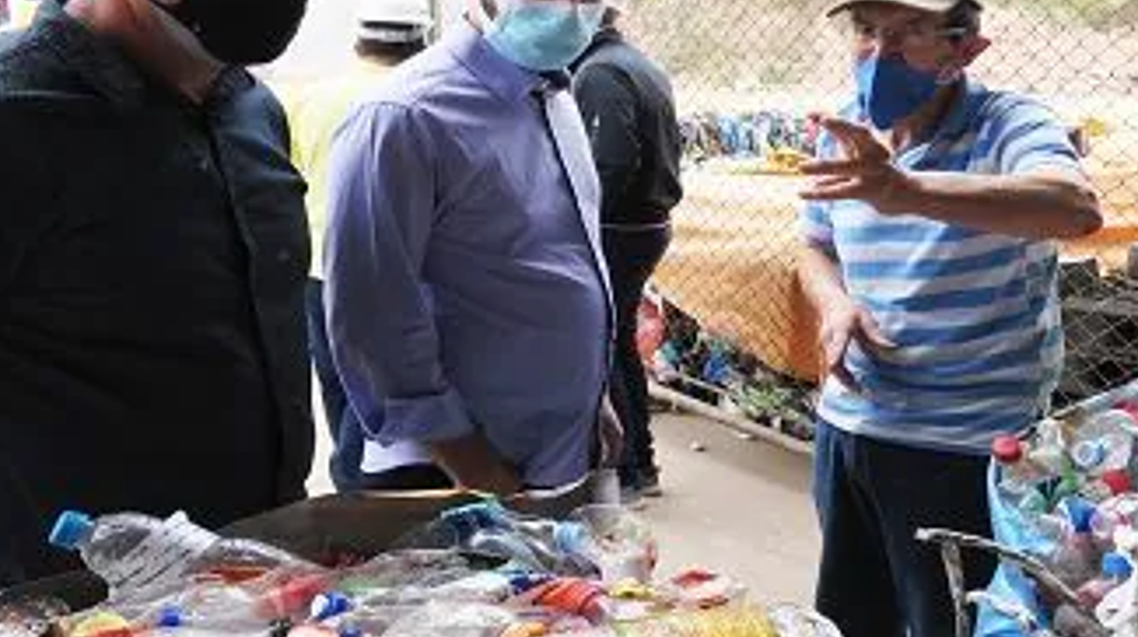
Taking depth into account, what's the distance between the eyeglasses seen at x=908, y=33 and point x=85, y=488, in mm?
Approximately 1139 mm.
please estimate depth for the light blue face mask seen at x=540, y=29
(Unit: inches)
Approximately 83.6 in.
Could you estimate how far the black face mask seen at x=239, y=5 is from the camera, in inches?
Approximately 65.6 in.
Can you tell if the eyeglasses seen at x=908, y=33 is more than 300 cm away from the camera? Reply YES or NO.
NO.
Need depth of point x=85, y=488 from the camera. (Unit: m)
Approximately 1.573 m.
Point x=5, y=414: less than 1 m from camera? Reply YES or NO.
NO.
